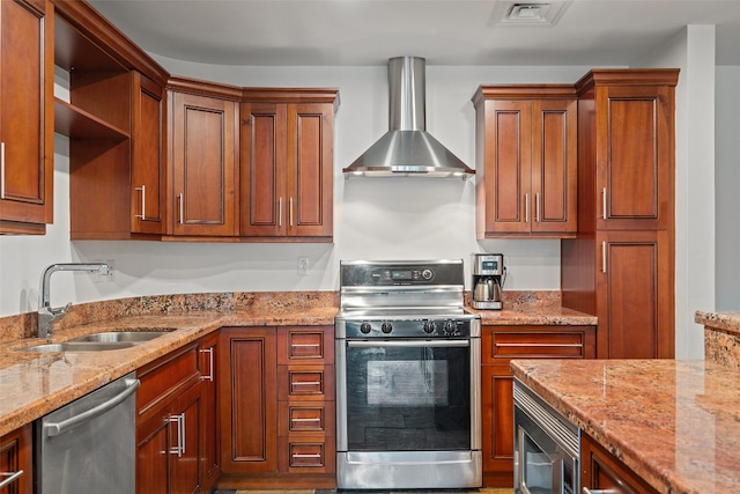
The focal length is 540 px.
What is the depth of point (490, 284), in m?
3.375
